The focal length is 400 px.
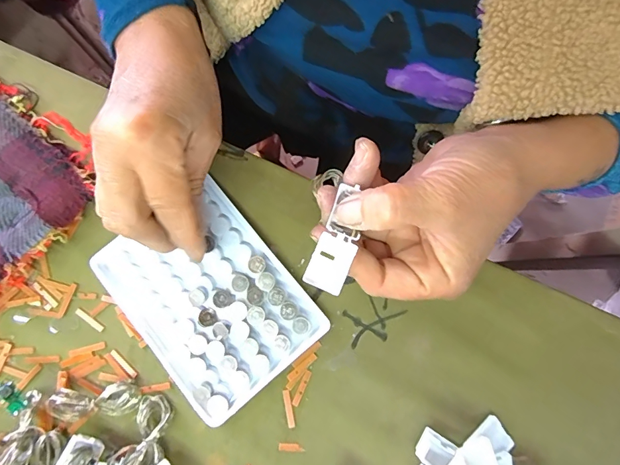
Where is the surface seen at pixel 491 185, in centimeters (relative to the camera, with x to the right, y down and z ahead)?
(8.7, -2.3, 19.5)

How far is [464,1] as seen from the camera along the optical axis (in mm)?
213

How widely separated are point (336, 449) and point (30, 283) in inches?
8.63

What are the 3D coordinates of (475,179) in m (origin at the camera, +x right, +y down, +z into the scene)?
(0.078, -0.025, 0.191)

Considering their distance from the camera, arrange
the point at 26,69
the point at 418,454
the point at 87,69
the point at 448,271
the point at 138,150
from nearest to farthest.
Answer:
1. the point at 138,150
2. the point at 448,271
3. the point at 418,454
4. the point at 26,69
5. the point at 87,69

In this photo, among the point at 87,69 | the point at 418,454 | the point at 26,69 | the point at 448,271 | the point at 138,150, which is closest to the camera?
the point at 138,150

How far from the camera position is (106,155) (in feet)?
0.63

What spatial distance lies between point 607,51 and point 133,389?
326 millimetres

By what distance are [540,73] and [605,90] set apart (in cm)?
4.0

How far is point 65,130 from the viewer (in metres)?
0.27

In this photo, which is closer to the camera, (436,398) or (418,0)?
(418,0)

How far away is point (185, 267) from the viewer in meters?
0.26

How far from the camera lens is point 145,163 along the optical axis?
0.19 metres

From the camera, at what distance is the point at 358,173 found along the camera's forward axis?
0.681 ft

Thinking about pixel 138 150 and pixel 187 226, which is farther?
pixel 187 226

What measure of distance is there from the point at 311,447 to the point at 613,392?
184mm

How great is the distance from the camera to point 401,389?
252 millimetres

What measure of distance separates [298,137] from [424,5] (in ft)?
0.68

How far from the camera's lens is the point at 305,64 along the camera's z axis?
0.29 meters

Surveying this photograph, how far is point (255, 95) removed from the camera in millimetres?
378

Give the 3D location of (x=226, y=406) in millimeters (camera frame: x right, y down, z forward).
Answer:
(-50, 102, 243)

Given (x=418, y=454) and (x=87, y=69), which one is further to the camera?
(x=87, y=69)

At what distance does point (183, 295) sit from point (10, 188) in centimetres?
13.2
